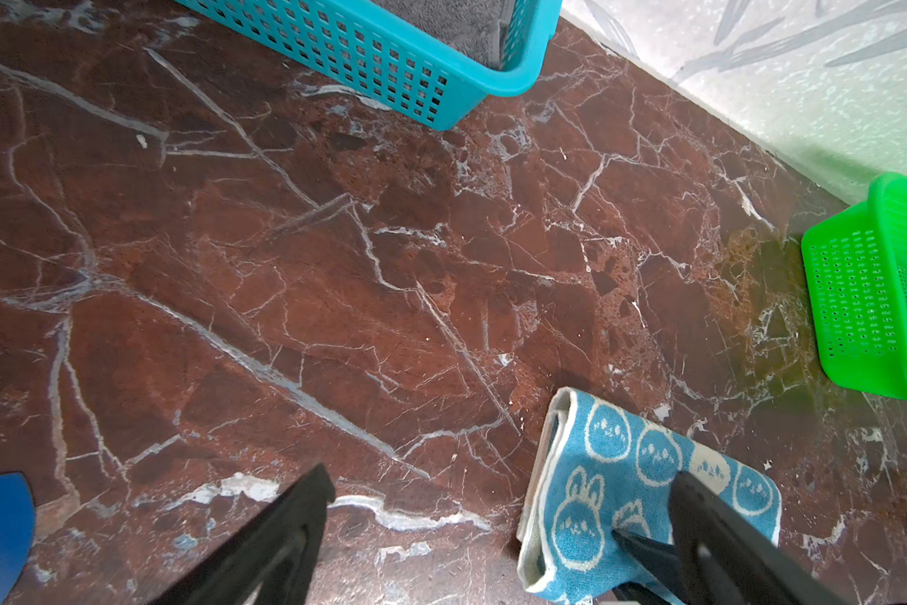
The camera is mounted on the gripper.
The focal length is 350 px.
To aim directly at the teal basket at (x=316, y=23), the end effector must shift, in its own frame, up.
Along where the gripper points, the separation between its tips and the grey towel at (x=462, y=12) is 0.261 metres.
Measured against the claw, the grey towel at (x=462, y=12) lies left.
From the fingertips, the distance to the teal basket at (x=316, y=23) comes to 0.261 metres.
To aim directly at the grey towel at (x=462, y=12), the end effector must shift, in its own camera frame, up.
